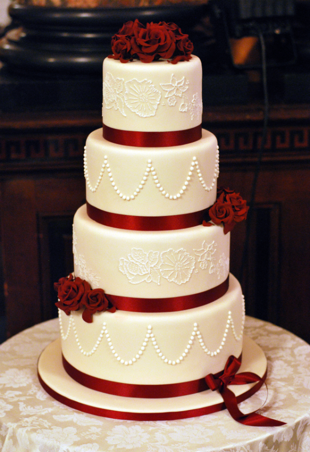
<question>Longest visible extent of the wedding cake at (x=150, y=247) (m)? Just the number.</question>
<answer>0.58</answer>
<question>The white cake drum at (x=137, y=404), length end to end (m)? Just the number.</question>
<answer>0.32</answer>
